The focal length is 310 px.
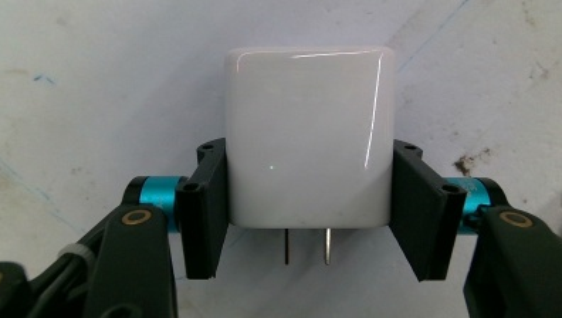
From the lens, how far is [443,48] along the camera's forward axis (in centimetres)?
10.4

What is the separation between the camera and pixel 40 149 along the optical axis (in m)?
0.112

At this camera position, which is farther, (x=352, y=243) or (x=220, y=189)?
(x=352, y=243)

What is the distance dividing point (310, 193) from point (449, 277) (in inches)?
2.80

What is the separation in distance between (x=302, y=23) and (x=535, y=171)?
9.6 centimetres

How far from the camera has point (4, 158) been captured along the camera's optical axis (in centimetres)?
11.3

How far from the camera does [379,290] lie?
11.4 cm

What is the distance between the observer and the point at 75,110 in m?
0.110

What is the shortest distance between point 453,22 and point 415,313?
0.104 meters

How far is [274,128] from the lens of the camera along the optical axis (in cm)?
7.9

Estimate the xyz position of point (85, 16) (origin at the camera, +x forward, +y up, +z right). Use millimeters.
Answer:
(107, 50, -68)

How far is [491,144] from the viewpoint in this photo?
4.21 inches

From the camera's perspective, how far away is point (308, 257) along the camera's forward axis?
0.371ft

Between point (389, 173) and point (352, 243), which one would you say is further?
point (352, 243)

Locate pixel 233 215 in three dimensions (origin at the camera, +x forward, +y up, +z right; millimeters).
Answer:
(84, -15, -13)

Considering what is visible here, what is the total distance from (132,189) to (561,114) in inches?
5.44
